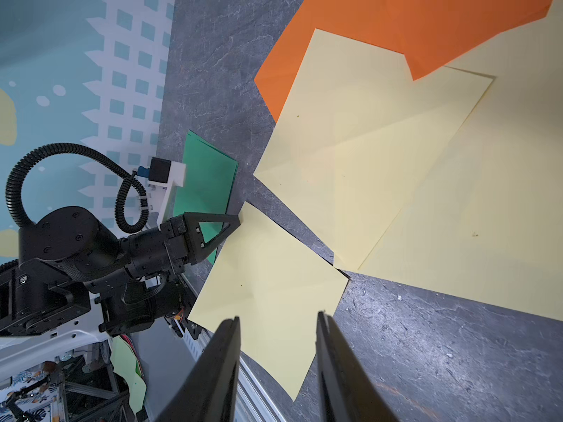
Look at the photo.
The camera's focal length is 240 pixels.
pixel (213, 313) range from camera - 17.7 inches
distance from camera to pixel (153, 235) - 12.2 inches
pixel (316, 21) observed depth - 11.1 inches
